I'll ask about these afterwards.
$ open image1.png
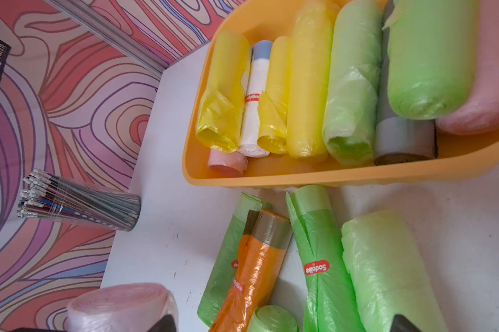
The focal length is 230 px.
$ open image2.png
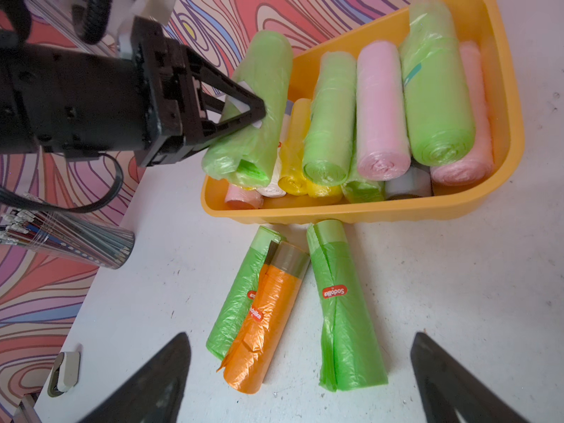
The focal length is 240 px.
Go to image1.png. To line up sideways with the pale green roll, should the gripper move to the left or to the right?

right

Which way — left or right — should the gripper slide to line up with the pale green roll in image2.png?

right

